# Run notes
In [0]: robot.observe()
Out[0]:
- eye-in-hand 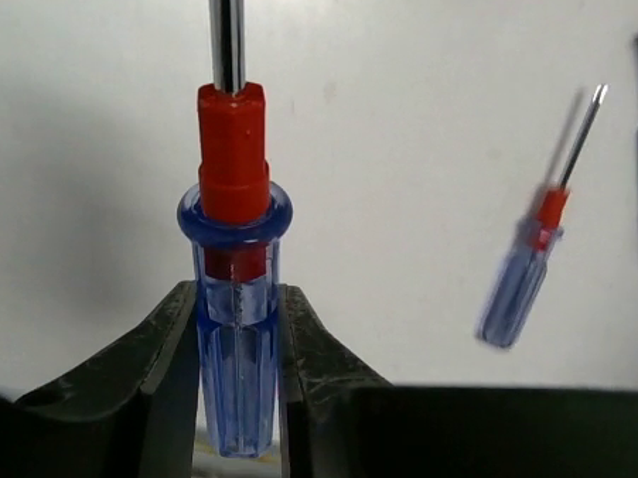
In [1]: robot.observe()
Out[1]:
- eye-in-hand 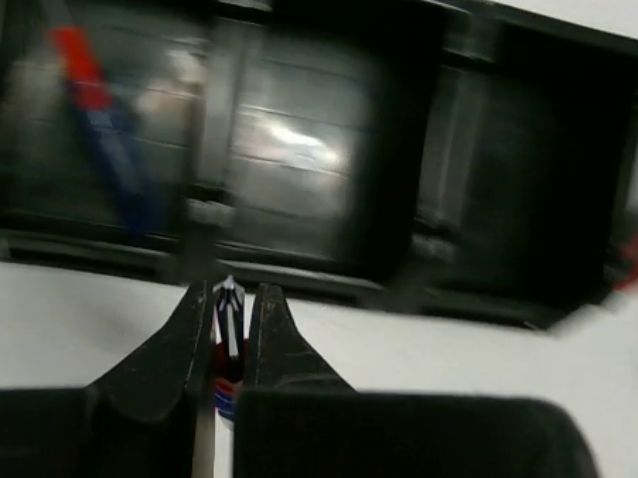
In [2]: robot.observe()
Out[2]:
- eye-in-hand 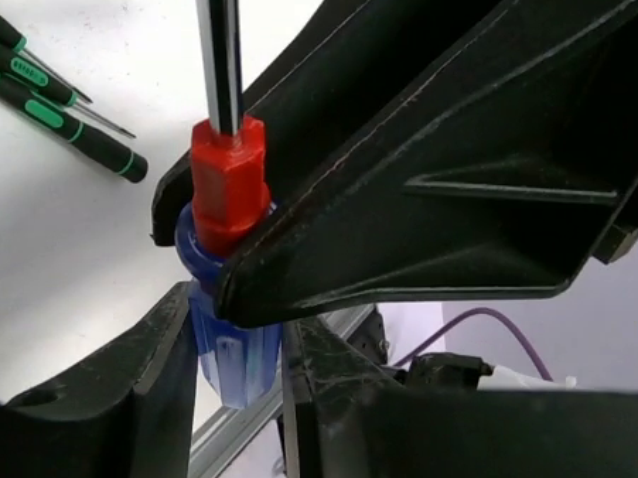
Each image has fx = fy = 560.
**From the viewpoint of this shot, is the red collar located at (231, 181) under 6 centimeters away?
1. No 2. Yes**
1

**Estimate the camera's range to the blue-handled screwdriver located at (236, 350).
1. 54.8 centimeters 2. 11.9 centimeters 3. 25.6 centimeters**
2

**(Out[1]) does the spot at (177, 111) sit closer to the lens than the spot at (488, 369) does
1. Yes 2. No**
1

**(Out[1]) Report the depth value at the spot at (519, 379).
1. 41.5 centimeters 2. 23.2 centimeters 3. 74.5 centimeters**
1

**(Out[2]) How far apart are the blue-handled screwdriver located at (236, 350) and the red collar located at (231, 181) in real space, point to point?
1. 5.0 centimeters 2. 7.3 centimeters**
1

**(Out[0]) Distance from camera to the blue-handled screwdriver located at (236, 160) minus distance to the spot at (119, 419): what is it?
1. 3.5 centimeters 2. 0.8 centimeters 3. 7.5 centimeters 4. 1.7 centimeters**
1

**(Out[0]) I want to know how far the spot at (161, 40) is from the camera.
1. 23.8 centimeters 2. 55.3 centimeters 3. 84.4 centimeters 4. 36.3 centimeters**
1

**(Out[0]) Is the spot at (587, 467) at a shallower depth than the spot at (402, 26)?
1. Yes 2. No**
1

